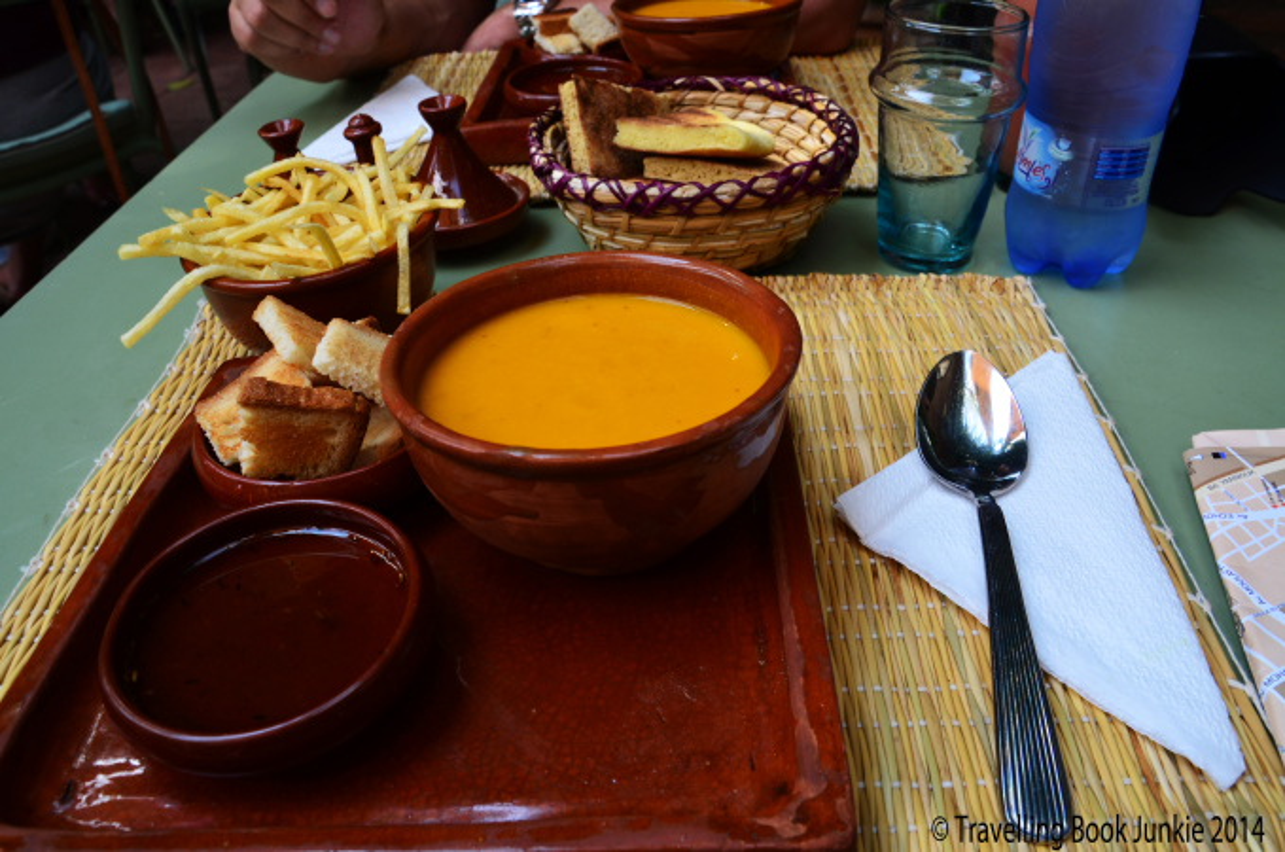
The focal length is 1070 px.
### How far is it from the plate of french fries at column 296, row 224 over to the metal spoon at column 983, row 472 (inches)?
It comes to 11.1 in.

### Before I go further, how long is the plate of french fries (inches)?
close to 5.6 in

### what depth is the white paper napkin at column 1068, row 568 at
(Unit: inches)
About 13.2 in.

